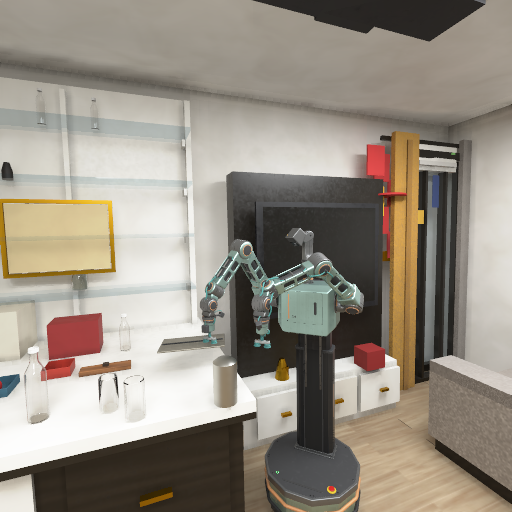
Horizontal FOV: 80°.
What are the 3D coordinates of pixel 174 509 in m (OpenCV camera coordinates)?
(-0.330, 1.025, 1.232)

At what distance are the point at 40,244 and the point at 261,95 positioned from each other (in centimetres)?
200.8

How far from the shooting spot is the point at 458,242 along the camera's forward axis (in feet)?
10.78

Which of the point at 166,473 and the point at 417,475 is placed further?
the point at 417,475

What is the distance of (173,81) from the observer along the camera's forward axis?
230.6cm

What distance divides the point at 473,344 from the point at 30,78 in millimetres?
4621

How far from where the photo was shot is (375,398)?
265.4 centimetres

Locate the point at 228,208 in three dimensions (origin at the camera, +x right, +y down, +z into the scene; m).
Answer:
(-0.225, -0.388, 2.489)

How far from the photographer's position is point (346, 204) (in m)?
2.57

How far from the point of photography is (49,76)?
2107 mm

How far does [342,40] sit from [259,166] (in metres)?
1.10

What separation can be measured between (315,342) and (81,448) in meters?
1.25

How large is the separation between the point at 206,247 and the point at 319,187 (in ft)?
3.59

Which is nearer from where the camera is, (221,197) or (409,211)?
(221,197)

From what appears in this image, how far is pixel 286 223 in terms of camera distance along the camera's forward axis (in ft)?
7.78

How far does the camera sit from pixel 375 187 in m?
2.83

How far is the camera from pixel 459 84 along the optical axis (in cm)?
244.9

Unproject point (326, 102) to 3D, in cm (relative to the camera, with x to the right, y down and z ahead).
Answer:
(63.4, -138.0, 274.0)

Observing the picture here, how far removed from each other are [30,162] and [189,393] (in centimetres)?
179.3

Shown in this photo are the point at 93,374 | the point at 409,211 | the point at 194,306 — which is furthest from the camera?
the point at 409,211

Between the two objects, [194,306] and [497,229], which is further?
[497,229]

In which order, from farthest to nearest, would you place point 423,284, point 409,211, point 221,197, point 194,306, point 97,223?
point 423,284
point 409,211
point 221,197
point 194,306
point 97,223

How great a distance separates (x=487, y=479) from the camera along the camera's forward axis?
1.92 meters
